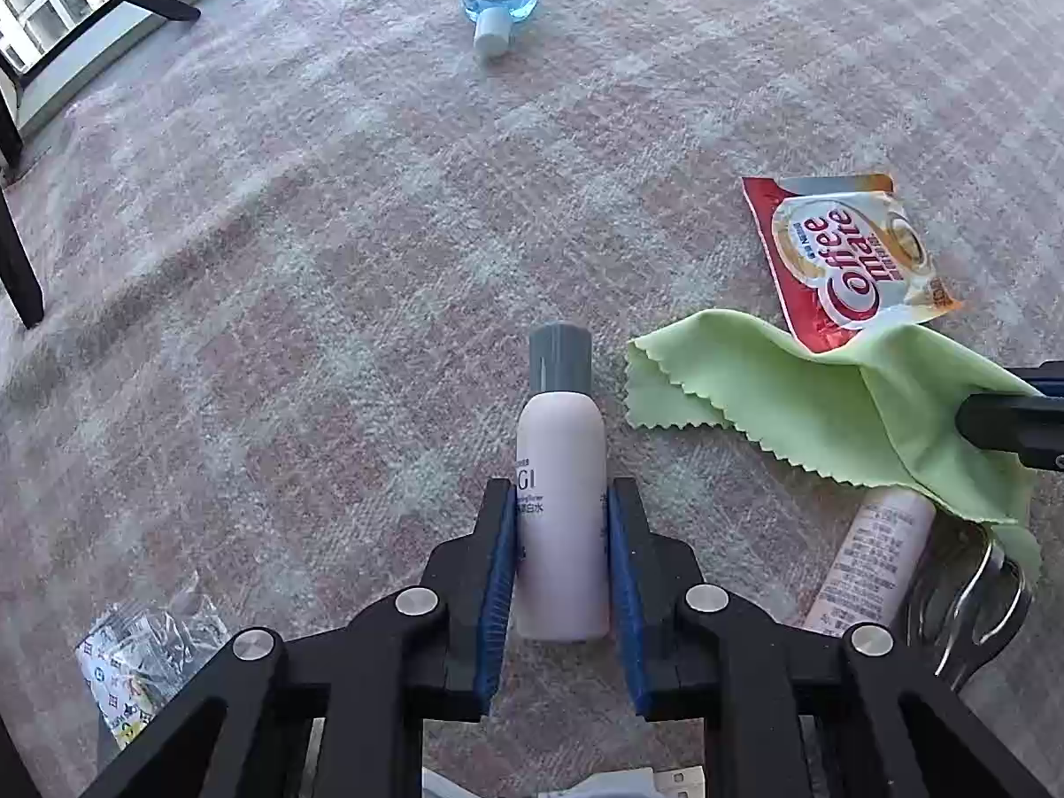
### Tell me if the pink bottle would slide into a 2 inches opening without touching the sides.
a) No b) Yes
b) Yes

### At what distance from the camera does the pink bottle appear?
a) 18.8 inches b) 38.0 inches c) 4.6 inches d) 9.3 inches
c) 4.6 inches

